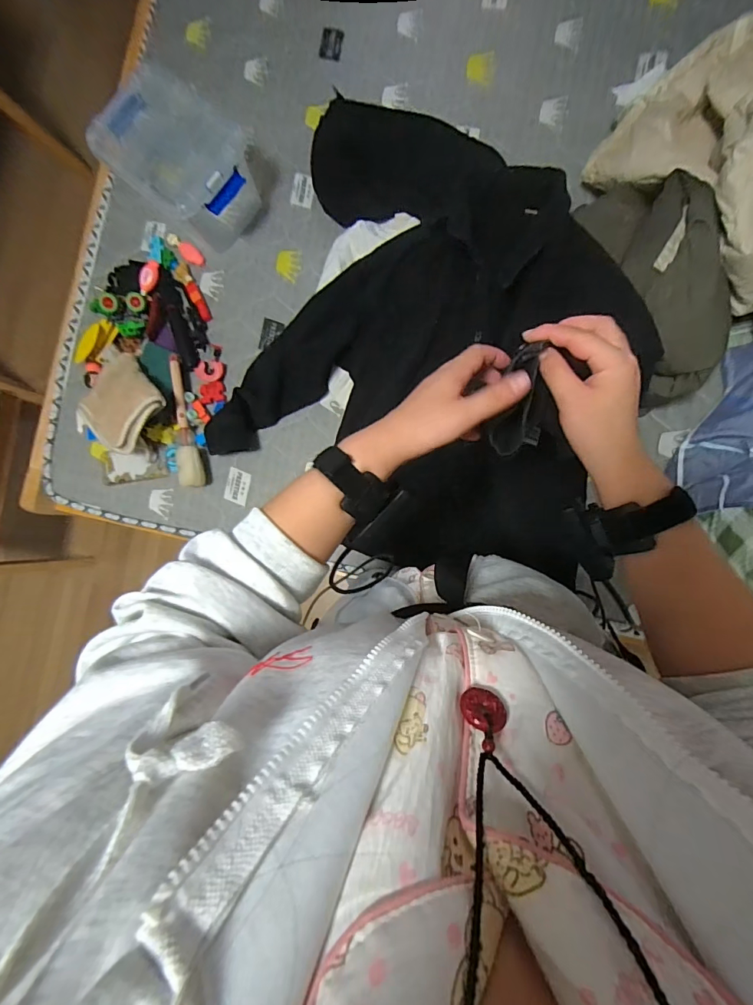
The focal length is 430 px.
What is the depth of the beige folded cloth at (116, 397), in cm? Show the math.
Opposite edges: (143, 372), (96, 440)
Physical span ~ 15.6 cm
Span in the image = sqrt((143 - 96)**2 + (440 - 372)**2) = 83 px
Distance = focal length * physical span / span in the image = 430 * 15.6 / 83 = 80.8 cm
